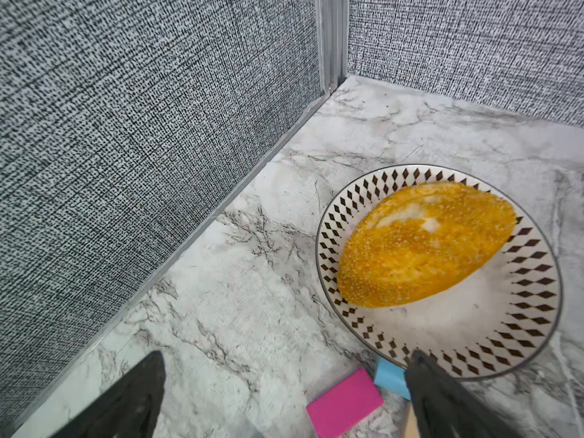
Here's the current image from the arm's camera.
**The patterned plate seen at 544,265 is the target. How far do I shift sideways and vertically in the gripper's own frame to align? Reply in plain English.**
To line the gripper up with the patterned plate seen at 544,265 in its own frame, it should move 22.7 cm to the right and 3.7 cm down.

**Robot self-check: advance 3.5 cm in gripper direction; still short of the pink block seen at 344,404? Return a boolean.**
True

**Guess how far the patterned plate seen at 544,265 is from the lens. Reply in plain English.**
From the viewpoint of this photo, the patterned plate seen at 544,265 is 21.0 cm away.

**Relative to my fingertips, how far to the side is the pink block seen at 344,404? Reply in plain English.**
The lateral shift required before the jaws line up with the pink block seen at 344,404 is 5.2 cm to the right.

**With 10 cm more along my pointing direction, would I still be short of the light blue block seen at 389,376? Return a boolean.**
False

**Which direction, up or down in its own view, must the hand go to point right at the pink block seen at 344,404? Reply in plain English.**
To point straight at the pink block seen at 344,404, the robot's hand shifts in its camera picture down.

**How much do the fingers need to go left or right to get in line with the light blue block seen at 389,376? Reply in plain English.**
The lateral move that lines the hand up with the light blue block seen at 389,376 is 8.7 cm to the right.

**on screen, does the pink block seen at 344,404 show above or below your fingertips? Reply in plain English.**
The pink block seen at 344,404 appears below the fingertips in the image.

